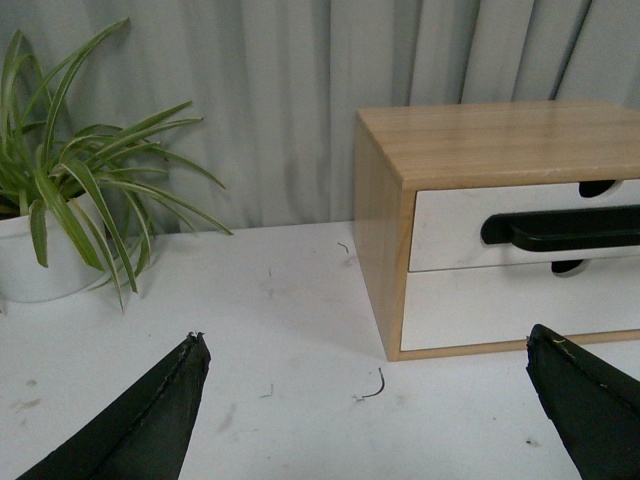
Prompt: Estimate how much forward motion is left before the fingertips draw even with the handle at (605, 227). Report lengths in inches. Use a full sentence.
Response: Looking down the gripper's axis, the fingertips are behind the handle at (605, 227) by 8in.

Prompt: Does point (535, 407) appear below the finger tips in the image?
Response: Yes.

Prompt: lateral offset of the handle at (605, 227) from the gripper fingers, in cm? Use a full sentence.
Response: The left/right displacement of the handle at (605, 227) relative to the tool tip is 23cm to the right.

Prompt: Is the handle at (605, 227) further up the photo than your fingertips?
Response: Yes.

